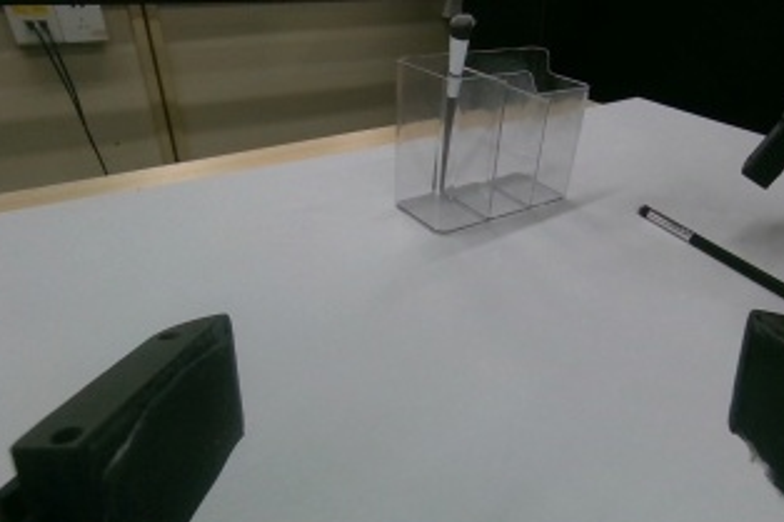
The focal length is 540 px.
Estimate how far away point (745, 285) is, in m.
0.332
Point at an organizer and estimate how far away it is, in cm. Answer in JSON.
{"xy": [508, 128], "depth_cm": 34.6}
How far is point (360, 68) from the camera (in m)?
1.626
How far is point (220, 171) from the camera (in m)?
0.484
